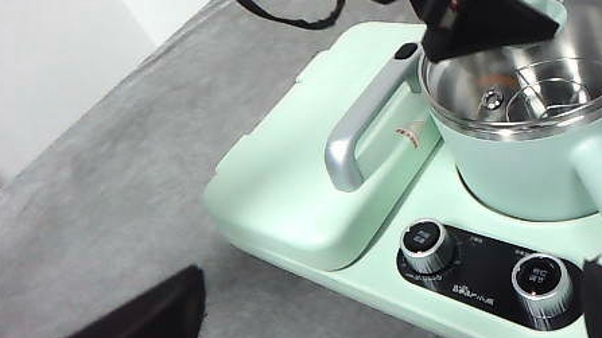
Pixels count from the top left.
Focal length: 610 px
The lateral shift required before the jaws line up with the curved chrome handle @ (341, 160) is 0.037 metres left.
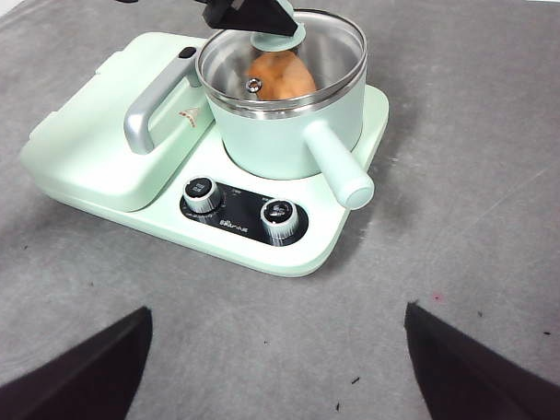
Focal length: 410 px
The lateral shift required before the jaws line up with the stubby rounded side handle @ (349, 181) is 0.054 metres right.
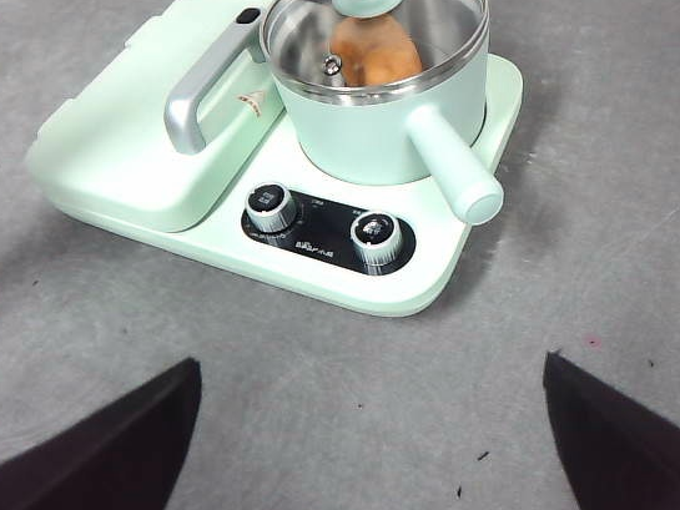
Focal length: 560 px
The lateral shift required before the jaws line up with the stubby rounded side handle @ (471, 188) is 0.055 metres right.
